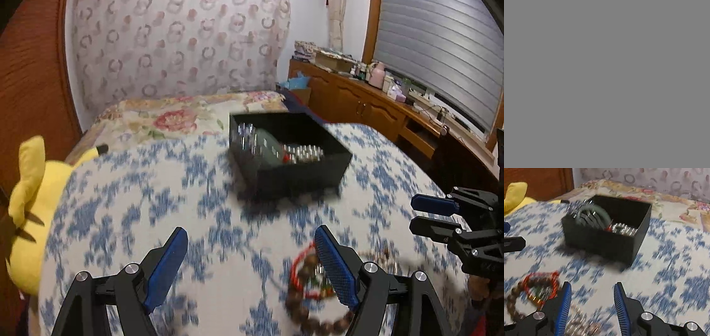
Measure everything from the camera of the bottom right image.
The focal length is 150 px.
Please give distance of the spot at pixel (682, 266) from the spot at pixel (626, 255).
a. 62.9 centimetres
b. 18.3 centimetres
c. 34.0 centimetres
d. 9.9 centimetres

d.

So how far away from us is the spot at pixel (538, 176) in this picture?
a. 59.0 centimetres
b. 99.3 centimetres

b.

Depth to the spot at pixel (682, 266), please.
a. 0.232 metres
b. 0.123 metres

a.

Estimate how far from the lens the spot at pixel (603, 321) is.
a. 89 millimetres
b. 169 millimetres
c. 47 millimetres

b.

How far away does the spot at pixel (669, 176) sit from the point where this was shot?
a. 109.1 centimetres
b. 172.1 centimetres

b.

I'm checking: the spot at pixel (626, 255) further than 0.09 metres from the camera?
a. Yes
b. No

a.

